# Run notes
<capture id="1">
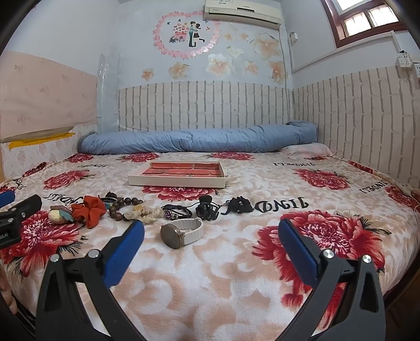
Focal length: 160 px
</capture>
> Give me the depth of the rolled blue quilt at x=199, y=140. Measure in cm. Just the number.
111.2
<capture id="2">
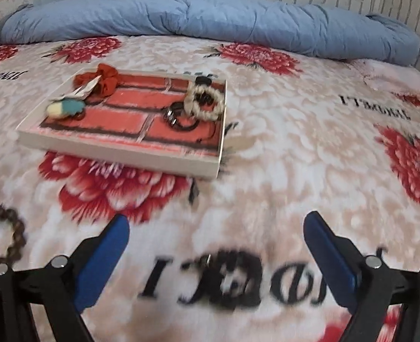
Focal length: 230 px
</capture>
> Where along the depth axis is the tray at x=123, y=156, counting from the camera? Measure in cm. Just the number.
28.6
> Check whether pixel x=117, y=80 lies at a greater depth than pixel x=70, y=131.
Yes.
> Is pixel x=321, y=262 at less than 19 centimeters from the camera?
Yes.
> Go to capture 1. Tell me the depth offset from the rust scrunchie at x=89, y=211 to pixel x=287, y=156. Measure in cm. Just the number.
75.3
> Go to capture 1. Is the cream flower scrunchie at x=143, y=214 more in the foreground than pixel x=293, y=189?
Yes.
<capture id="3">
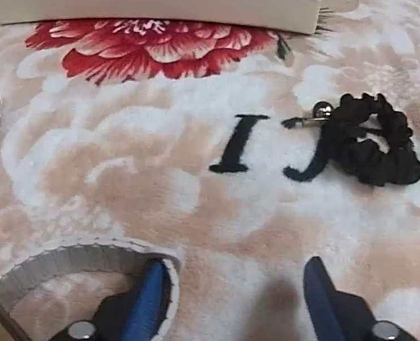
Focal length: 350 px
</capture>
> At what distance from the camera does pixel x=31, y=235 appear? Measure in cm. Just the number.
14.4
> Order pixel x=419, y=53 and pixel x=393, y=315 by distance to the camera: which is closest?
pixel x=393, y=315
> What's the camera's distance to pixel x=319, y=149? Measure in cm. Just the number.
18.0
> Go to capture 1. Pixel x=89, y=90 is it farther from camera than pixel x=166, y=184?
Yes.
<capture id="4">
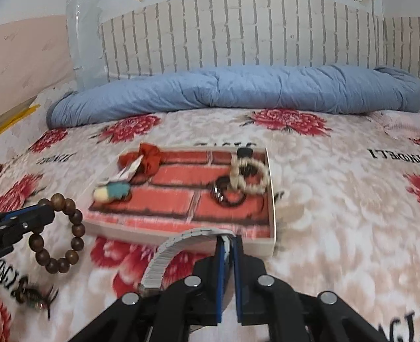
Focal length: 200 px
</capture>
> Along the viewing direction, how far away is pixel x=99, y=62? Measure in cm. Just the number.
110.5
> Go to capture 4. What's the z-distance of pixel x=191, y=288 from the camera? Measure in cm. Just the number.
6.9
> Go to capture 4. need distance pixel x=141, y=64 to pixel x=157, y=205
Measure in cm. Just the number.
113.4
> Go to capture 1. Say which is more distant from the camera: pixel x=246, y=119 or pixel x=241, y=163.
pixel x=246, y=119
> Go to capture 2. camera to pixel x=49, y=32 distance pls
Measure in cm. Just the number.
67.4
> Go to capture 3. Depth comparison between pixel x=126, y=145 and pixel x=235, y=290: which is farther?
pixel x=126, y=145
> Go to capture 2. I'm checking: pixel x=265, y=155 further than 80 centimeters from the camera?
No.
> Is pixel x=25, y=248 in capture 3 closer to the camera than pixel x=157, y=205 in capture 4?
Yes.
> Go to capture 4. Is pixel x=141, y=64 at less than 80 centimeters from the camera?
No.
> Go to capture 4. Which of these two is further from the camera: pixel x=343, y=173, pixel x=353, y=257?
pixel x=343, y=173
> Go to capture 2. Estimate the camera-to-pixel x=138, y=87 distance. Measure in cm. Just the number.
44.9
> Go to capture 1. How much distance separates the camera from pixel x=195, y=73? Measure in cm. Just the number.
134.9
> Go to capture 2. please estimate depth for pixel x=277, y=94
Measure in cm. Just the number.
46.2
